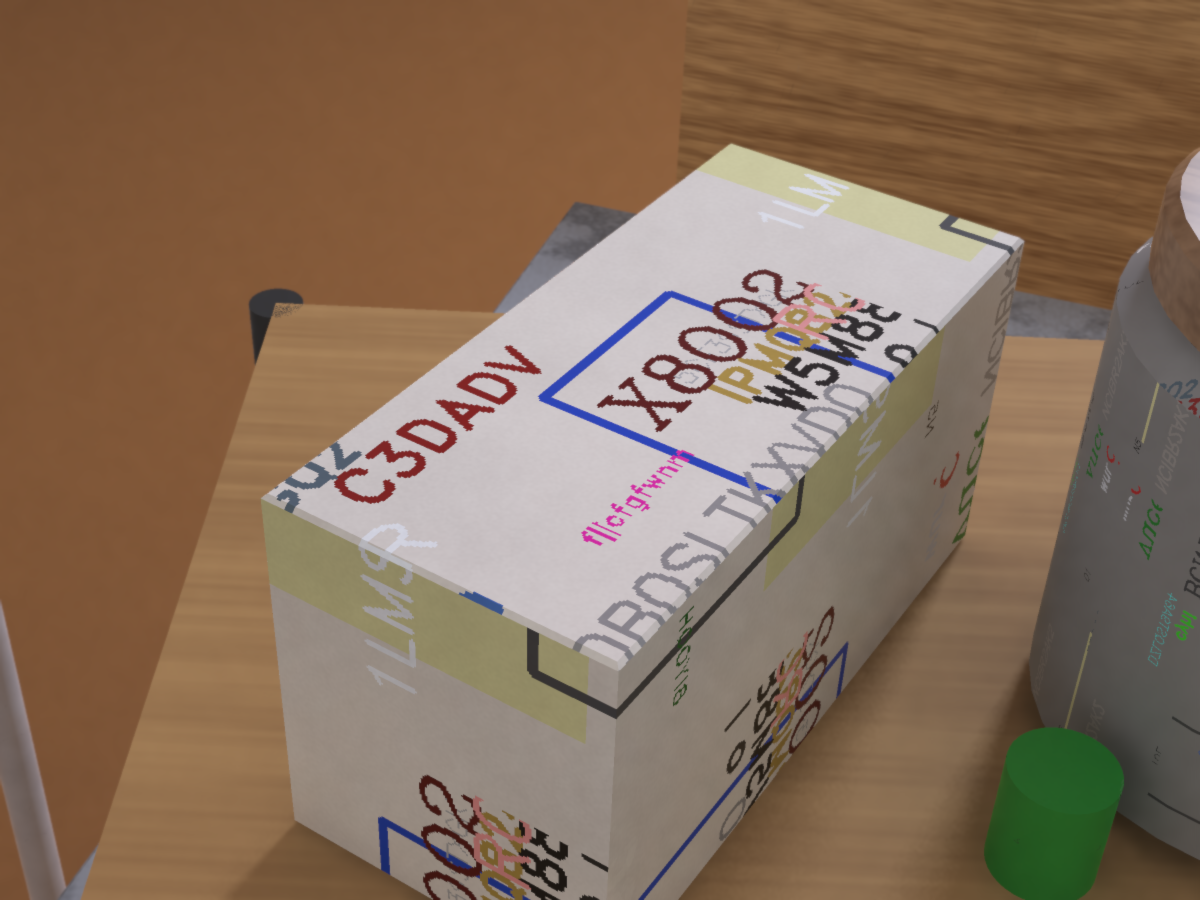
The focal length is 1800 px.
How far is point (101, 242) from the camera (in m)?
2.283
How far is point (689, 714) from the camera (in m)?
0.269
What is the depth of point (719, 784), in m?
0.294
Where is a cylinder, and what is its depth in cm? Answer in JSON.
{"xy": [1052, 814], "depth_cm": 28.8}
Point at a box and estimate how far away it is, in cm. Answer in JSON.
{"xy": [634, 536], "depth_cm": 26.0}
